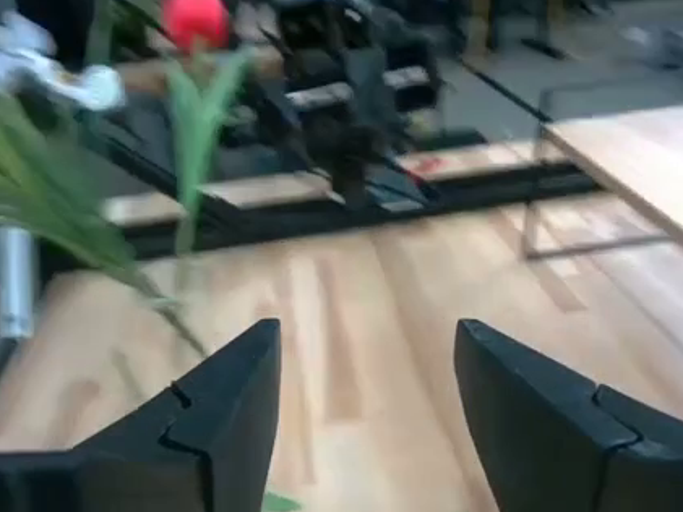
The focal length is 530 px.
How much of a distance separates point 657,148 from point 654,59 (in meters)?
3.80

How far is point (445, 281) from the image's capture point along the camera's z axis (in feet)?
1.75

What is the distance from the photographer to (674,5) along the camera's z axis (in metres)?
4.11

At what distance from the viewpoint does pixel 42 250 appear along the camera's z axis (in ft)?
1.91

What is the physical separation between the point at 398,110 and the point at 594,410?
39.6cm

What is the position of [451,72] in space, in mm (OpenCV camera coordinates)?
(789, -1322, 3794)

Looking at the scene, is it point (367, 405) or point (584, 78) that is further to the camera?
point (584, 78)

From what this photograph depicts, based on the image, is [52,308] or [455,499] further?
[52,308]

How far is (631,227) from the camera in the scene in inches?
23.00

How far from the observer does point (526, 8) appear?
4.01 m

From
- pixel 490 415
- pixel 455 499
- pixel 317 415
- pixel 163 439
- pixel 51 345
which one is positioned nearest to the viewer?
pixel 163 439

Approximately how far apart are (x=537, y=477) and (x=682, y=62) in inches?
162.10

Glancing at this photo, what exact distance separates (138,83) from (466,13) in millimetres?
3120

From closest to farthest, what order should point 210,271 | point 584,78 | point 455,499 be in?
point 455,499 → point 210,271 → point 584,78

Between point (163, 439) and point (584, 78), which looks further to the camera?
point (584, 78)

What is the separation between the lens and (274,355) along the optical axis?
3.82 inches

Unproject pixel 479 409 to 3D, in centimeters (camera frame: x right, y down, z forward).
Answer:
(2.4, 2.7, 9.3)

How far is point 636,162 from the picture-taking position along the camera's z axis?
400 millimetres

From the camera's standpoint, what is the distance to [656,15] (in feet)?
13.29

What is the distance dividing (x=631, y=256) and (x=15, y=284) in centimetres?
63.3

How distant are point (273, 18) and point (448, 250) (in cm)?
30.0

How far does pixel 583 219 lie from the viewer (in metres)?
0.61

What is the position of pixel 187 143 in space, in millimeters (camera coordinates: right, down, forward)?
(-96, -70, 325)
